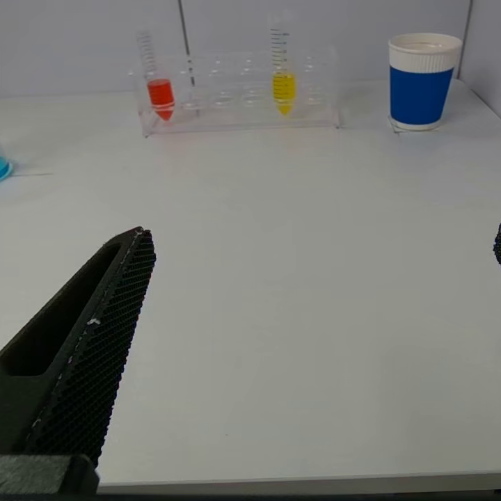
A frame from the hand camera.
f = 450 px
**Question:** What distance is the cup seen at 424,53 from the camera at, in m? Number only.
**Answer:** 0.461

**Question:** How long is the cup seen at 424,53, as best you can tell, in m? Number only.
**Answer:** 0.109

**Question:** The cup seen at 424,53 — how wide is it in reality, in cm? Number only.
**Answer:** 6.3

